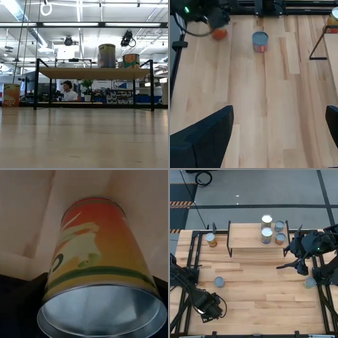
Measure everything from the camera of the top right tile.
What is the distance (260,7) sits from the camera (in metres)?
0.692

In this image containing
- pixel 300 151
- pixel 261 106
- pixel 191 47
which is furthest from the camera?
pixel 191 47

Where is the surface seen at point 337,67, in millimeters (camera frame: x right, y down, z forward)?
(240, -47, 414)

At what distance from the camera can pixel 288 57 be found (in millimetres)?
607

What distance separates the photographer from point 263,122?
50.7 centimetres

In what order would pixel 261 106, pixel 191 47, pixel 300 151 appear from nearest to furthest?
1. pixel 300 151
2. pixel 261 106
3. pixel 191 47

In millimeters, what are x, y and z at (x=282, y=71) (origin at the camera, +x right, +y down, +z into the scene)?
(112, -50, 582)

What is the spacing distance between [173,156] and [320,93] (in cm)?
55.9

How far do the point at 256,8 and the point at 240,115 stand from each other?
485 mm

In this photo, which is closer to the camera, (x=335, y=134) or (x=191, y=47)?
(x=335, y=134)

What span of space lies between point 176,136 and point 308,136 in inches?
19.35

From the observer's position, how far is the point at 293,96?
539 mm

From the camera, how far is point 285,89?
0.551 m

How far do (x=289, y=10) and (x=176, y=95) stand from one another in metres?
0.599

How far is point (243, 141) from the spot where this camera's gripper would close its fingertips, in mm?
416

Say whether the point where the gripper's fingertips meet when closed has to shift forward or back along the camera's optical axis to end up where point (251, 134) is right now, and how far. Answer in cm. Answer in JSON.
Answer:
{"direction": "forward", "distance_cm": 38.6}

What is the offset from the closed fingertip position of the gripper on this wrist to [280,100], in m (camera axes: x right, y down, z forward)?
(0.073, 0.040, 0.428)

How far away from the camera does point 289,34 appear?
2.143 feet

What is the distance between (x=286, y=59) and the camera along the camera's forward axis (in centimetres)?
60.3

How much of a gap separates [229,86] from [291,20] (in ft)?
1.362

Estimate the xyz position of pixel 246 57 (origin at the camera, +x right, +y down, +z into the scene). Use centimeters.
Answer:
(-2.7, -10.3, 61.1)

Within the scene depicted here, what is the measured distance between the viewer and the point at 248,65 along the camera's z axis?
0.597m

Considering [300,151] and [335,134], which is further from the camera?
[300,151]

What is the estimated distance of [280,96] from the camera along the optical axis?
21.32 inches

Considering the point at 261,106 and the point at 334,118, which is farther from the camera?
the point at 261,106

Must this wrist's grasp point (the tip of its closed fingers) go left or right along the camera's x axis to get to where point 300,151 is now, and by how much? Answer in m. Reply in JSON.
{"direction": "right", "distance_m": 0.127}

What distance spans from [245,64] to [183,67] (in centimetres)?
23.7
